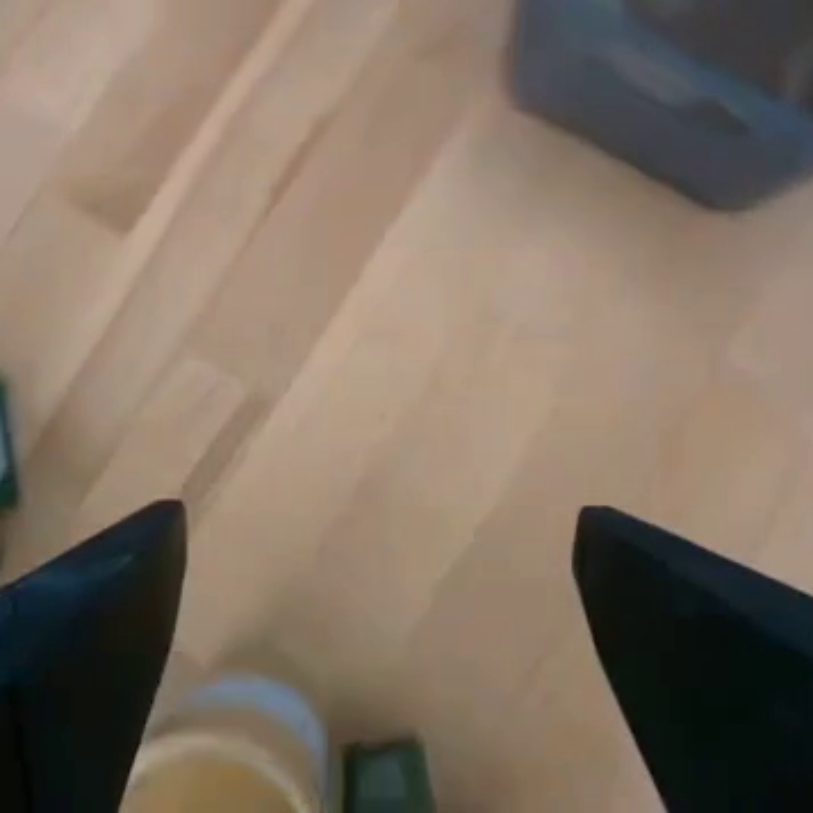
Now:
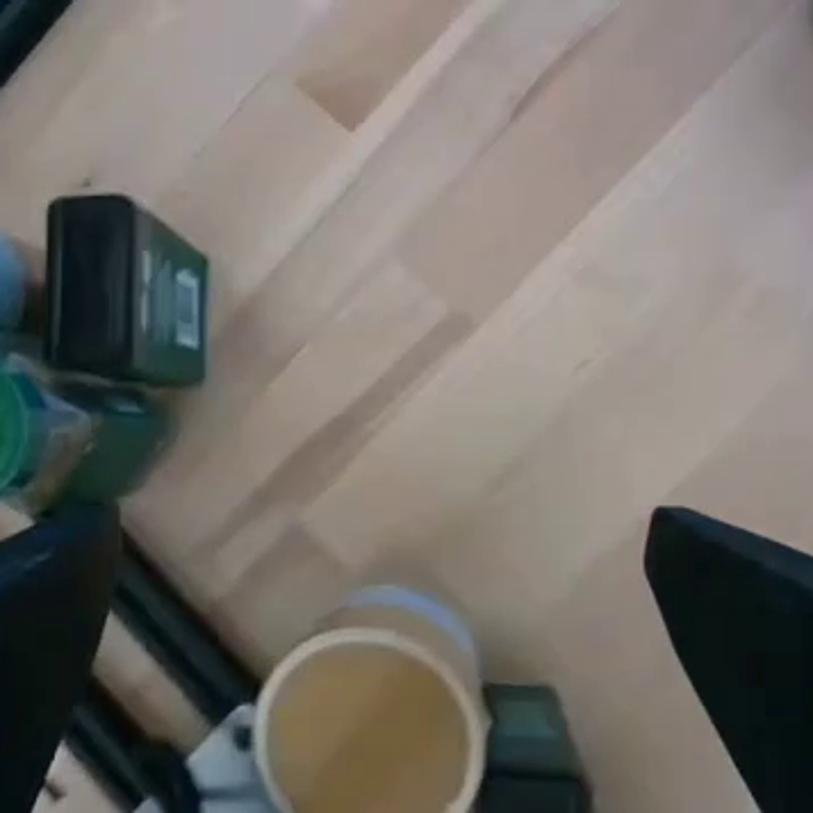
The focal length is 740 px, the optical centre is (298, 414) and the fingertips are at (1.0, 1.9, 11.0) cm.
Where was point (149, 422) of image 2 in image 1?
out of view
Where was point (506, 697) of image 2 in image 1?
[368, 757]
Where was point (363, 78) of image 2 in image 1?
[131, 186]
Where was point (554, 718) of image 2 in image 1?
[415, 773]
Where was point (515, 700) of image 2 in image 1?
[377, 758]
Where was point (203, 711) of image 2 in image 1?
out of view
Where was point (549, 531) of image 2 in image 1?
[385, 577]
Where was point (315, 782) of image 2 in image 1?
out of view
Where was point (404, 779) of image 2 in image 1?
out of view
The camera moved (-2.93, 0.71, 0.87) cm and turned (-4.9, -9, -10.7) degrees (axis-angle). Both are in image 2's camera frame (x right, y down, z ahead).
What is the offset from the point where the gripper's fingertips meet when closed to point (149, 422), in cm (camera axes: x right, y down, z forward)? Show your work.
In image 1: out of view, so can't triangulate
Depth by eye ≈ 29.2 cm
Right of the camera = (x - centre x) · depth / focal length = (149 - 298) · 29.2 / 740 = -5.9 cm
Down from the camera = (y - centre y) · depth / focal length = (422 - 414) · 29.2 / 740 = 0.3 cm
Offset = (right, down, depth) - fingertips = (-5.9, 0.3, 29.2) - (1.0, 1.9, 11.0) = (-6.9, -1.6, 18.2) cm
Would closing now pinch that exact spot? no
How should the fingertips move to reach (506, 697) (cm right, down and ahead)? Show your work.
In image 1: (368, 757)
Lens distortion: small
Corrected for the turn = (368, 757) rotated by (4.9, 9, 10.7) degrees = (424, 707)
Parallax in x = 424 - 506 = -82 px
Pixels from centre = 424 - 298 = 126 px
Depth = (focal length · move right - pixels from centre · move ahead) / parallax = (740 · (-2.93) - 126 · 0.87) / (-82) = (-2168.2 - 109.62) / (-82) = -2277.82 / (-82) = 27.8 cm
Right of the camera = (x - centre x) · depth / focal length = (506 - 298) · 27.8 / 740 = 7.8 cm
Down from the camera = (y - centre y) · depth / focal length = (697 - 414) · 27.8 / 740 = 10.6 cm
Offset = (right, down, depth) - fingertips = (7.8, 10.6, 27.8) - (1.0, 1.9, 11.0) = (6.8, 8.7, 16.8) cm
Would closing now pinch that exact spot? no
